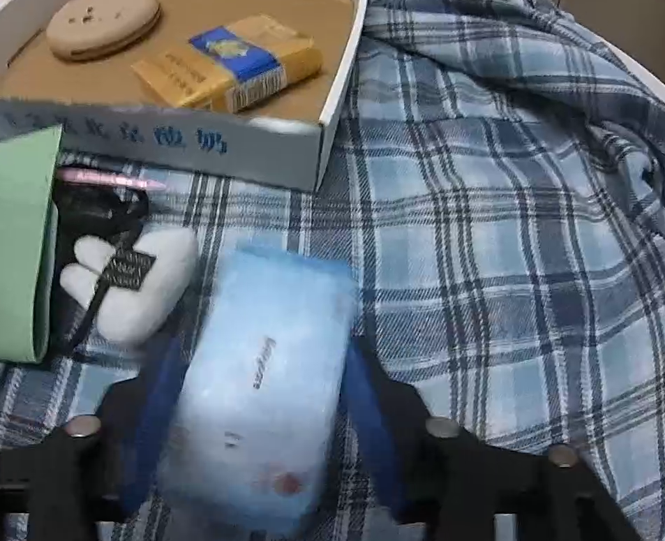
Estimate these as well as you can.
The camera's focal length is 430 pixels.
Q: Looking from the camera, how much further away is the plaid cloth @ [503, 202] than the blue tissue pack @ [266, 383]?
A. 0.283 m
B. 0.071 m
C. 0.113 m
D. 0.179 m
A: B
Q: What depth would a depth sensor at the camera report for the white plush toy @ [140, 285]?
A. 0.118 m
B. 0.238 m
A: A
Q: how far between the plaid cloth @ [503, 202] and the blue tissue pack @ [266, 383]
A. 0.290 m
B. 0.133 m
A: B
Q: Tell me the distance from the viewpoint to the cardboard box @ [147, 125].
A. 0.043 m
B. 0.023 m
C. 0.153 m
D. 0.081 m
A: C
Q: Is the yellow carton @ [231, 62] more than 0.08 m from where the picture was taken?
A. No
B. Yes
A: B
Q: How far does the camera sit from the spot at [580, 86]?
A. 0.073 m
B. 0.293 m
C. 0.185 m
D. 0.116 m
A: C
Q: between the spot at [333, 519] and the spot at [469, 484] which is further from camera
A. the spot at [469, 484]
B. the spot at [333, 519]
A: B
